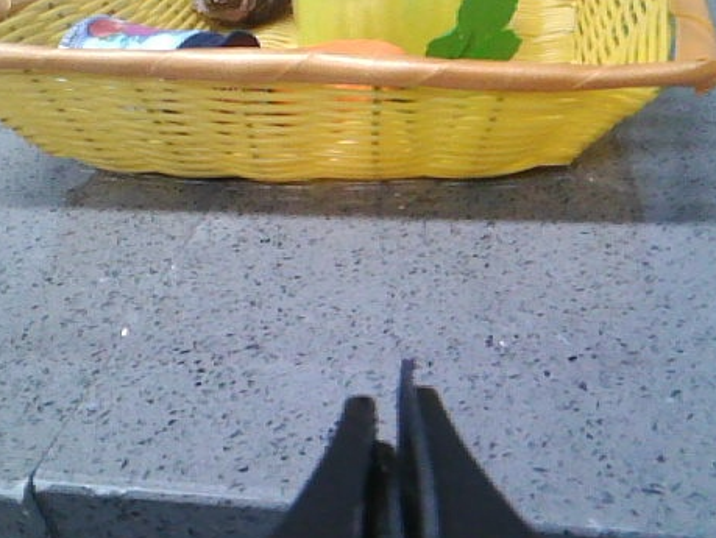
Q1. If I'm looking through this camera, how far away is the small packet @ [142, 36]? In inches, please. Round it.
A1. 12 in

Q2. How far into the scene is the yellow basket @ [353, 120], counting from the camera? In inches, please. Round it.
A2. 11 in

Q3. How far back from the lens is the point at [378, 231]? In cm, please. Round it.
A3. 28 cm

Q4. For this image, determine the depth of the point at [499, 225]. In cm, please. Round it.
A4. 28 cm

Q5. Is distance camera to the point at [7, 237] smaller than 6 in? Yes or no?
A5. no

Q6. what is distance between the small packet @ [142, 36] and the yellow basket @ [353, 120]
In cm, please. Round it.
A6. 10 cm

